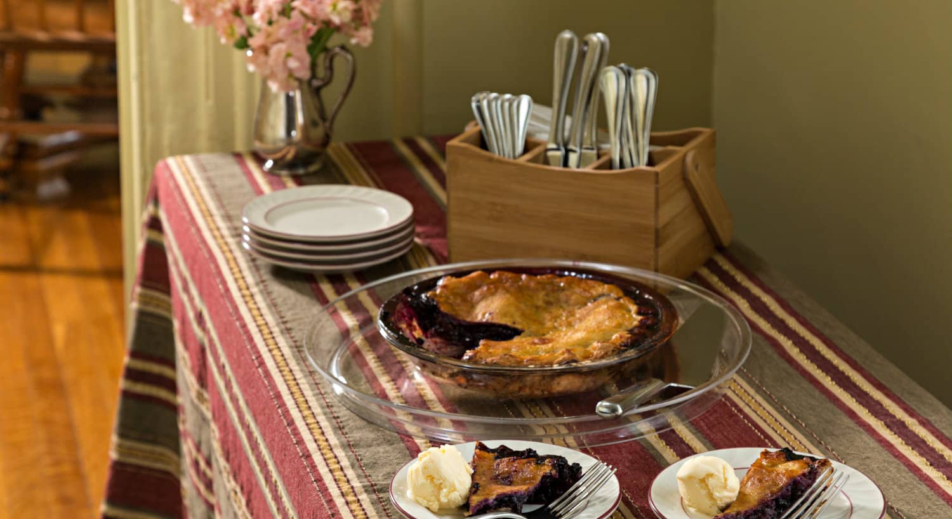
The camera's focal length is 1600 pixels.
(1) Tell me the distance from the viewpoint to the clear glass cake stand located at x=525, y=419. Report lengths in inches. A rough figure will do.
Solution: It's about 45 in away.
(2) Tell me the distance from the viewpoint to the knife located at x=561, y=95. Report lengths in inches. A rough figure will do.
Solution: It's about 57 in away.
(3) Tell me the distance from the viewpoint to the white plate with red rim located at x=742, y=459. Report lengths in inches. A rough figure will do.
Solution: It's about 43 in away.
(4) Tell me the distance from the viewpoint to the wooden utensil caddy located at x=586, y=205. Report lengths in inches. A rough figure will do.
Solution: It's about 56 in away.
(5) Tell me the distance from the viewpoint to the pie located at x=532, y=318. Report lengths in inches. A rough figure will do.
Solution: It's about 50 in away.
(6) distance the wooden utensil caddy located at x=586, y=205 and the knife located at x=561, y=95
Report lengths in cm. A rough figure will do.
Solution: Around 10 cm, point to point.
